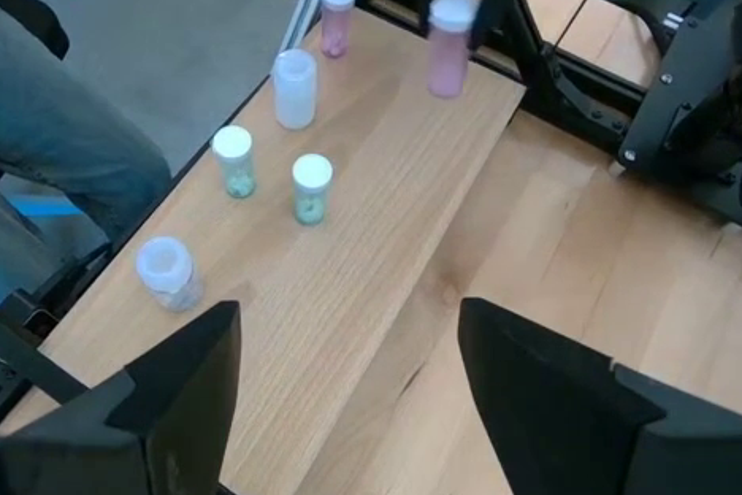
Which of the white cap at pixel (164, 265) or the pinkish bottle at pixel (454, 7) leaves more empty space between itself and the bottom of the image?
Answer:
The pinkish bottle.
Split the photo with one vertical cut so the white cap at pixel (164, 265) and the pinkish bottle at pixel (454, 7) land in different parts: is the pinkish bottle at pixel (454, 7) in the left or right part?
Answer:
Right.
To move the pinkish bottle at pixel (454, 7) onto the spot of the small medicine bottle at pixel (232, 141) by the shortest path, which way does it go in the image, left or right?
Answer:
Left.
